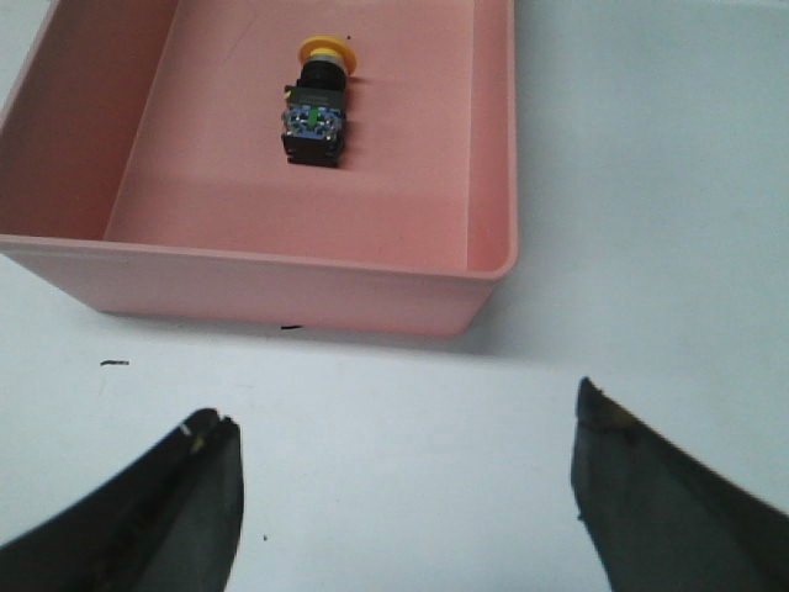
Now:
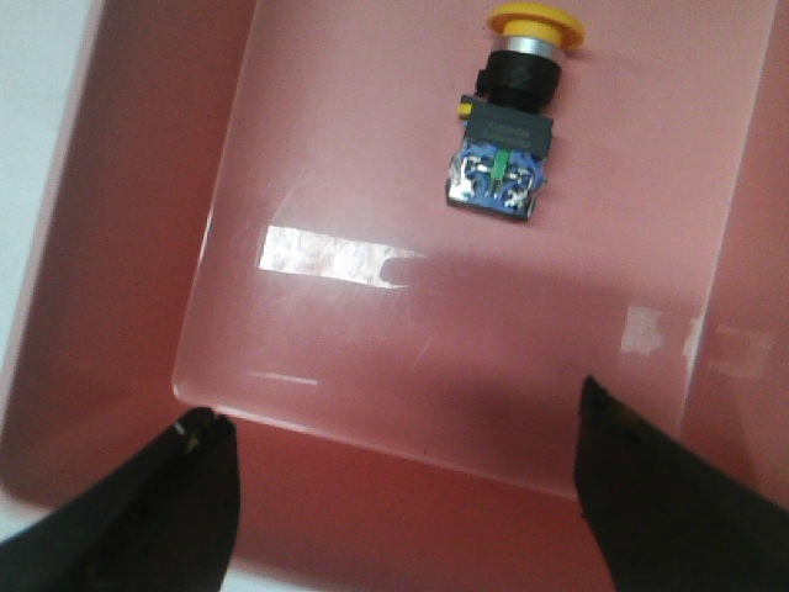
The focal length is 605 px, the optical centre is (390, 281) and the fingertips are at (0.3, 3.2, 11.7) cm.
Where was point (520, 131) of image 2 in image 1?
[324, 97]
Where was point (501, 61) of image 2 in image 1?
[308, 67]
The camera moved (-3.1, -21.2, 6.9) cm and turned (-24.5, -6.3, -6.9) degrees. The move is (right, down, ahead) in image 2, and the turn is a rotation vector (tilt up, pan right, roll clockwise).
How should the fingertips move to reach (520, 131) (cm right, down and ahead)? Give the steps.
Match in image 1: (324, 97)
Lens distortion: small
Corrected for the turn = (324, 97) rotated by (24.5, 6.3, 6.9) degrees = (430, -255)
Shift in y = -255 - 131 = -386 px
Pixels from centre = -255 - 281 = -536 px
Depth = (focal length · move down - pixels from centre · move ahead) / shift = (605 · (-21.2) - (-536) · 6.9) / (-386) = (-12826 - (-3698.4)) / (-386) = -9127.6 / (-386) = 23.6 cm
Right of the camera = (x - centre x) · depth / focal length = (520 - 390) · 23.6 / 605 = 5.1 cm
Down from the camera = (y - centre y) · depth / focal length = (131 - 281) · 23.6 / 605 = -5.9 cm
From the fingertips = (right, down, depth) - fingertips = (5.1, -5.9, 23.6) - (0.3, 3.2, 11.7) = (4.8, -9.1, 11.9) cm
Would the fingertips close on that exact spot? no
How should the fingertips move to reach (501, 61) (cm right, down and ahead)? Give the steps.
Match in image 1: (308, 67)
Lens distortion: small
Corrected for the turn = (308, 67) rotated by (24.5, 6.3, 6.9) degrees = (414, -306)
Shift in y = -306 - 61 = -367 px
Pixels from centre = -306 - 281 = -587 px
Depth = (focal length · move down - pixels from centre · move ahead) / shift = (605 · (-21.2) - (-587) · 6.9) / (-367) = (-12826 - (-4050.3)) / (-367) = -8775.7 / (-367) = 23.9 cm
Right of the camera = (x - centre x) · depth / focal length = (501 - 390) · 23.9 / 605 = 4.4 cm
Down from the camera = (y - centre y) · depth / focal length = (61 - 281) · 23.9 / 605 = -8.7 cm
From the fingertips = (right, down, depth) - fingertips = (4.4, -8.7, 23.9) - (0.3, 3.2, 11.7) = (4.1, -11.9, 12.2) cm
Would the fingertips close on that exact spot? no
